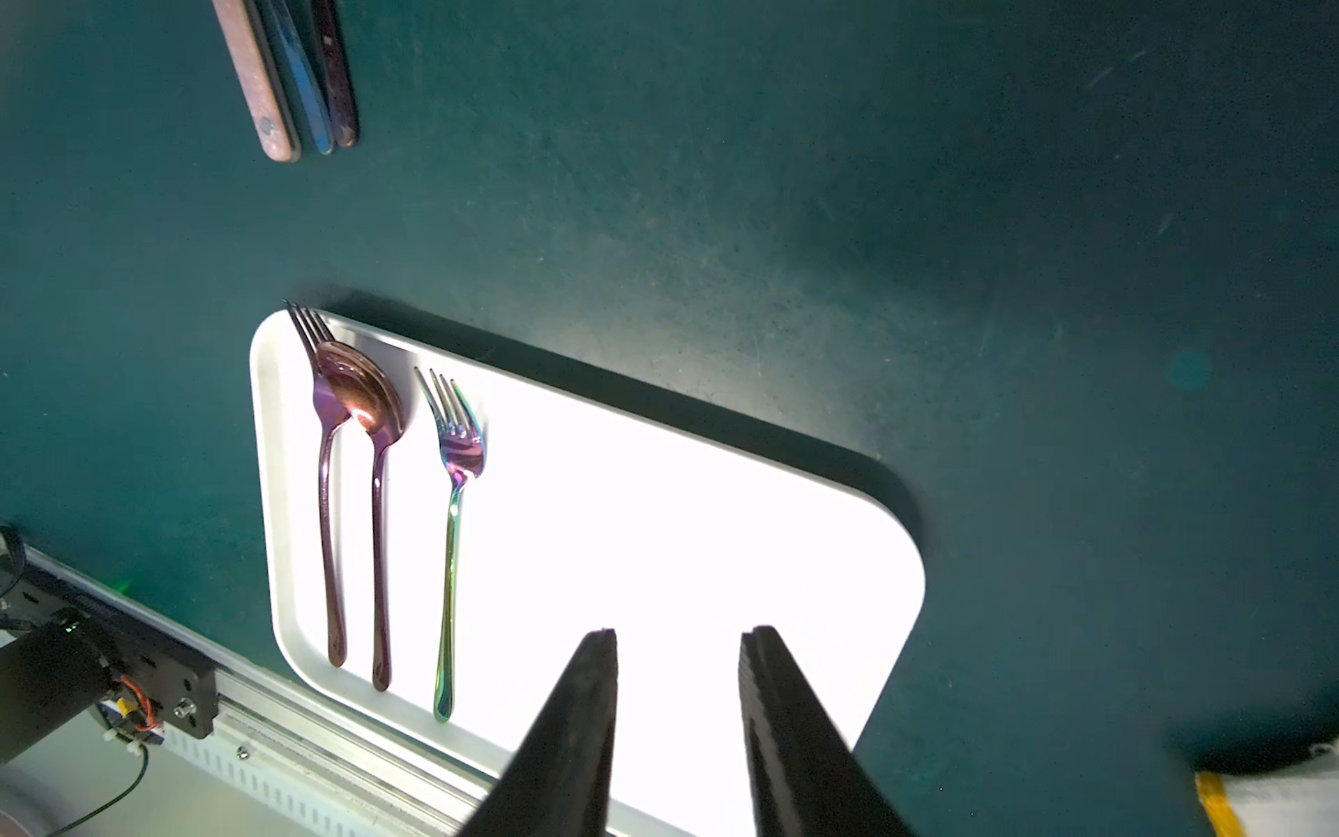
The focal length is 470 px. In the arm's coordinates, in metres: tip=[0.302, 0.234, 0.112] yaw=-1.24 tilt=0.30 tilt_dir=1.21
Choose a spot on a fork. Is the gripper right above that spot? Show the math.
Fork: pixel (457, 425)
Going straight down, the gripper lands at: (739, 472)
Offset right in the image: about -0.126 m
Offset up in the image: about 0.008 m
Image right, in the arm's axes = (cos(yaw), sin(yaw)) = (cos(-1.24), sin(-1.24)) = (0.325, -0.946)
Image up, in the arm's axes = (-sin(yaw), cos(yaw)) = (0.946, 0.325)
Move = offset right * image right + offset up * image up = -0.126 * (0.325, -0.946) + 0.008 * (0.946, 0.325) = (-0.033, 0.122) m
Goal = tip + move = (0.302, 0.234) + (-0.033, 0.122) = (0.269, 0.356) m
Length of the move = sqrt((-0.033)^2 + 0.122^2) = 0.126 m
Lined up (within 0.02 m)? 0.126 >= 0.02, so no
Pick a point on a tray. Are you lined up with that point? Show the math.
Tray: pixel (648, 533)
Going straight down, the gripper lands at: (739, 472)
Offset right in the image: about -0.039 m
Offset up in the image: about -0.032 m
Image right, in the arm's axes = (cos(yaw), sin(yaw)) = (cos(-1.24), sin(-1.24)) = (0.325, -0.946)
Image up, in the arm's axes = (-sin(yaw), cos(yaw)) = (0.946, 0.325)
Move = offset right * image right + offset up * image up = -0.039 * (0.325, -0.946) + (-0.032) * (0.946, 0.325) = (-0.043, 0.026) m
Goal = tip + move = (0.302, 0.234) + (-0.043, 0.026) = (0.259, 0.260) m
Length of the move = sqrt((-0.043)^2 + 0.026^2) = 0.050 m
Lined up (within 0.02 m)? 0.050 >= 0.02, so no
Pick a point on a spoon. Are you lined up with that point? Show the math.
Spoon: pixel (360, 385)
Going straight down, the gripper lands at: (739, 472)
Offset right in the image: about -0.165 m
Offset up in the image: about 0.026 m
Image right, in the arm's axes = (cos(yaw), sin(yaw)) = (cos(-1.24), sin(-1.24)) = (0.325, -0.946)
Image up, in the arm's axes = (-sin(yaw), cos(yaw)) = (0.946, 0.325)
Move = offset right * image right + offset up * image up = -0.165 * (0.325, -0.946) + 0.026 * (0.946, 0.325) = (-0.029, 0.165) m
Goal = tip + move = (0.302, 0.234) + (-0.029, 0.165) = (0.273, 0.399) m
Length of the move = sqrt((-0.029)^2 + 0.165^2) = 0.168 m
Lined up (within 0.02 m)? 0.168 >= 0.02, so no
